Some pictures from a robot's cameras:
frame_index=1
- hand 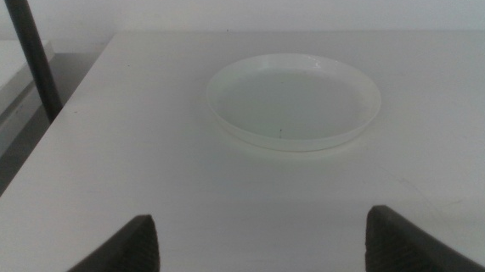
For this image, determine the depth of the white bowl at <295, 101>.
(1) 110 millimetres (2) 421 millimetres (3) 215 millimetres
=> (2)
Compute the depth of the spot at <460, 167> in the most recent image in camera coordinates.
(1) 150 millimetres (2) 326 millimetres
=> (2)
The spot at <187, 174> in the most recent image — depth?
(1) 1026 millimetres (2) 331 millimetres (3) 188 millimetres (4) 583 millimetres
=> (2)
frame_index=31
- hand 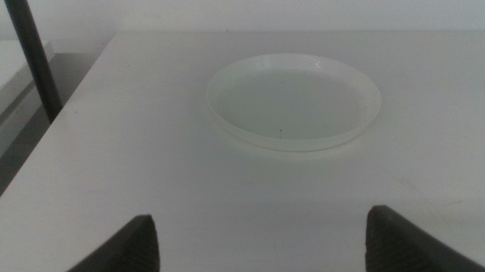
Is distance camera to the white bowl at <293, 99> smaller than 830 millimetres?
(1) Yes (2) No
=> (1)
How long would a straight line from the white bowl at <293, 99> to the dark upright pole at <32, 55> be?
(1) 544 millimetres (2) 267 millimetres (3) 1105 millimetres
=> (2)
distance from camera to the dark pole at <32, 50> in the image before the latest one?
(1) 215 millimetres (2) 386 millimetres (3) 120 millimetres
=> (2)
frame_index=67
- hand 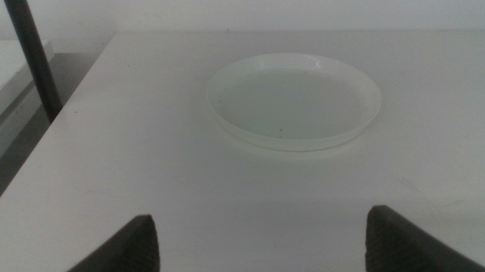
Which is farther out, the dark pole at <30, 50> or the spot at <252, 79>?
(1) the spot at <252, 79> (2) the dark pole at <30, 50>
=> (1)
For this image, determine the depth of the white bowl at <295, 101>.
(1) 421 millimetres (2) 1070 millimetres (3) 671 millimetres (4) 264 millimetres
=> (1)
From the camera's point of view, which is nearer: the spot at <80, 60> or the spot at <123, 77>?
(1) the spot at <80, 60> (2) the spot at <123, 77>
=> (2)
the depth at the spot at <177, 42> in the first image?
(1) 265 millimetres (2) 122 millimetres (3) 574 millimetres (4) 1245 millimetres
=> (3)
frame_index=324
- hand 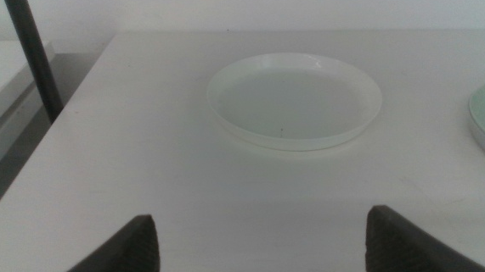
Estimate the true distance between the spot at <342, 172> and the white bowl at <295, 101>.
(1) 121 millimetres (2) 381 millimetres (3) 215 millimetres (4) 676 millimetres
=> (1)
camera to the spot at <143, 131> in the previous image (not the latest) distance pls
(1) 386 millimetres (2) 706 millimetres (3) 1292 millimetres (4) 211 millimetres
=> (1)
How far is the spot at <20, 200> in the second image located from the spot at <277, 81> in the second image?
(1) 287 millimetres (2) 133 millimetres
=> (1)
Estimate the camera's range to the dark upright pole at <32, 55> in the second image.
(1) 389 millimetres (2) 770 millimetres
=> (1)
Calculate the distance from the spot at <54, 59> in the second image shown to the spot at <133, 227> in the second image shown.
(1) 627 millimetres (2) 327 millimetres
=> (1)
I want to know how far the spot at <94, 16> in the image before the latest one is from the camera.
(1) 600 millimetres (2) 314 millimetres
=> (1)
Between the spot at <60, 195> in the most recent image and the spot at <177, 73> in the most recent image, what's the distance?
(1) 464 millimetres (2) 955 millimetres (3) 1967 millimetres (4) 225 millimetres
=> (4)
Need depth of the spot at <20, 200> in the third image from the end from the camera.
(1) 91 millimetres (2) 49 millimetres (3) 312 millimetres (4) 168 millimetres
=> (3)
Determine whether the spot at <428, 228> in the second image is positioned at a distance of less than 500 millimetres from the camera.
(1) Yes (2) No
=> (1)
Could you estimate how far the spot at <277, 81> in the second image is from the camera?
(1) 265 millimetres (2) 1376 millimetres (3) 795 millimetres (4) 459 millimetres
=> (4)
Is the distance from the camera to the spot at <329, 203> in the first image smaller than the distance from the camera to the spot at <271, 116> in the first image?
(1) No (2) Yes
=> (2)
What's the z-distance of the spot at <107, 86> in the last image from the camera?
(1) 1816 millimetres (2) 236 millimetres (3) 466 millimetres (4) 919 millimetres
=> (3)
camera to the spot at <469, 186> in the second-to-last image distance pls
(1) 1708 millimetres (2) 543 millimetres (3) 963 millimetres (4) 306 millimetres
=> (4)
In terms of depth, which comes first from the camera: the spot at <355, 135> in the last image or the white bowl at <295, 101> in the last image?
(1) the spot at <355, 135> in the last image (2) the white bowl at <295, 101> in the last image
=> (1)
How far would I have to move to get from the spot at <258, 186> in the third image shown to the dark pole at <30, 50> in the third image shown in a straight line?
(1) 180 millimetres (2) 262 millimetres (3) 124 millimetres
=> (2)
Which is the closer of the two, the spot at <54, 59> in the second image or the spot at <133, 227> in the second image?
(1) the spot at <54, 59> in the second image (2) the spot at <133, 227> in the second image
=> (2)
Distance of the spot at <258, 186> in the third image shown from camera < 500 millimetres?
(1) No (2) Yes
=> (2)
